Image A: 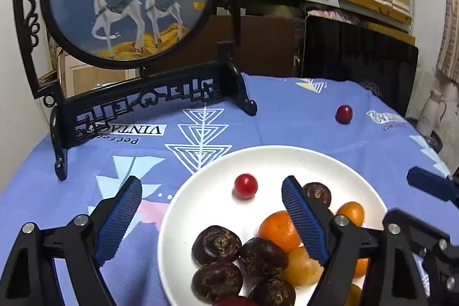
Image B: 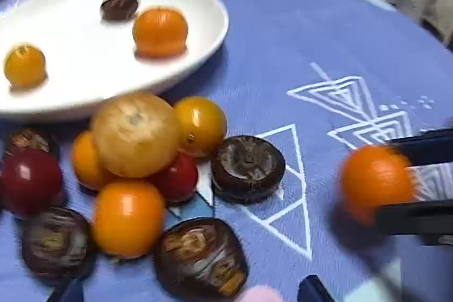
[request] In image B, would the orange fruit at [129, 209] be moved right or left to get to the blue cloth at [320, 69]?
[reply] right
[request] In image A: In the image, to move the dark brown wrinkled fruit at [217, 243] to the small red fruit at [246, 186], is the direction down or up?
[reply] up
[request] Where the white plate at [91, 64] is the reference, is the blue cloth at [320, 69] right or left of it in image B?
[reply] right
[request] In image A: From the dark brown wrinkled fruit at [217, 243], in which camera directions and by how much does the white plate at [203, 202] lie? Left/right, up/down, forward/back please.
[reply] 0.013 metres to the left / 0.020 metres up / 0.053 metres forward
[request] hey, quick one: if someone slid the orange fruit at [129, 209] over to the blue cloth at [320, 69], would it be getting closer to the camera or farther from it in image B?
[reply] farther
